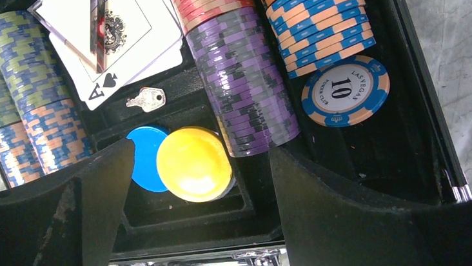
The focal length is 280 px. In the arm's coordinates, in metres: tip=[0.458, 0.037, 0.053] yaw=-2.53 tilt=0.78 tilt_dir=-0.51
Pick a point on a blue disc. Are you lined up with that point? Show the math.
Blue disc: at (148, 136)
Where the gripper would land if it went straight down: (216, 134)
Offset right in the image ≈ -0.052 m
Offset up in the image ≈ -0.008 m
Image right, in the arm's axes = (cos(yaw), sin(yaw)) = (cos(-2.53), sin(-2.53)) = (-0.819, -0.574)
Image up, in the arm's axes = (-sin(yaw), cos(yaw)) = (0.574, -0.819)
Move = offset right × image right + offset up × image up = -0.052 × (-0.819, -0.574) + (-0.008) × (0.574, -0.819) = (0.038, 0.036) m
New position = tip + move = (0.458, 0.037) + (0.038, 0.036) = (0.496, 0.073) m
Distance to move = √(0.038² + 0.036²) = 0.052 m
Lined up (within 0.02 m)? 0.052 ≥ 0.02, so no
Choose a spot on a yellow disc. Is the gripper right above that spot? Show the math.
Yellow disc: at (193, 167)
Where the gripper would land if it went straight down: (216, 134)
Offset right in the image ≈ -0.015 m
Offset up in the image ≈ -0.023 m
Image right, in the arm's axes = (cos(yaw), sin(yaw)) = (cos(-2.53), sin(-2.53)) = (-0.819, -0.574)
Image up, in the arm's axes = (-sin(yaw), cos(yaw)) = (0.574, -0.819)
Move = offset right × image right + offset up × image up = -0.015 × (-0.819, -0.574) + (-0.023) × (0.574, -0.819) = (-0.001, 0.027) m
New position = tip + move = (0.458, 0.037) + (-0.001, 0.027) = (0.457, 0.064) m
Distance to move = √((-0.001)² + 0.027²) = 0.027 m
Lined up (within 0.02 m)? 0.027 ≥ 0.02, so no
